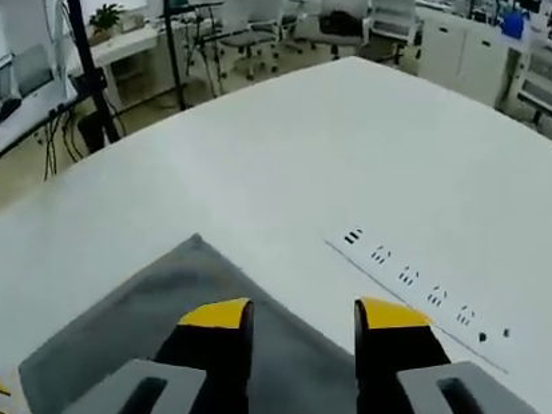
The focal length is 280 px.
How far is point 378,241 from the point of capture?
337 millimetres

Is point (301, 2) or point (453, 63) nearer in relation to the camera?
point (453, 63)

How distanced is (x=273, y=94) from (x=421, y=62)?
2250 millimetres

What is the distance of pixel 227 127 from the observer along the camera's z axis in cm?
55.8

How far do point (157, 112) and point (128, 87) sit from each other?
1006mm

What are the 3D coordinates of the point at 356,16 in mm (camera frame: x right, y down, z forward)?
(728, -1754, 2117)

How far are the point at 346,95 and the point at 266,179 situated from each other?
0.351m

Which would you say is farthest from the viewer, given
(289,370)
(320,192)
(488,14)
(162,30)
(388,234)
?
(488,14)

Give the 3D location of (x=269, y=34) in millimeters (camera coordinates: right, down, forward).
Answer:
(-98, -1867, 2666)

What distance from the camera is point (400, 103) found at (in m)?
0.589

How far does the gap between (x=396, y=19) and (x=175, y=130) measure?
2504 mm

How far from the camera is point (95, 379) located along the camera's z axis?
0.224 meters

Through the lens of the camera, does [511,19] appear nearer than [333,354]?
No

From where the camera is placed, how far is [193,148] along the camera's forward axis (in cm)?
51.2

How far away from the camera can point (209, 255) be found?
34.3 cm

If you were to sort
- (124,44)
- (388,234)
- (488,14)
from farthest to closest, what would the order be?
1. (488,14)
2. (124,44)
3. (388,234)

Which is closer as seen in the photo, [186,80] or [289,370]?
[289,370]

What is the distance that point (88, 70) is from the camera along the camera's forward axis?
0.550 m

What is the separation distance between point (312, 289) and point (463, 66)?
2.494 meters

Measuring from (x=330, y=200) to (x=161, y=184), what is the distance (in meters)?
0.275

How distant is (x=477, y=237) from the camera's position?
1.037 feet

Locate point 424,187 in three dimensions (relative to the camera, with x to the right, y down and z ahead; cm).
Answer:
(22.7, -2.6, 39.2)

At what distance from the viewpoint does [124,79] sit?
3076mm
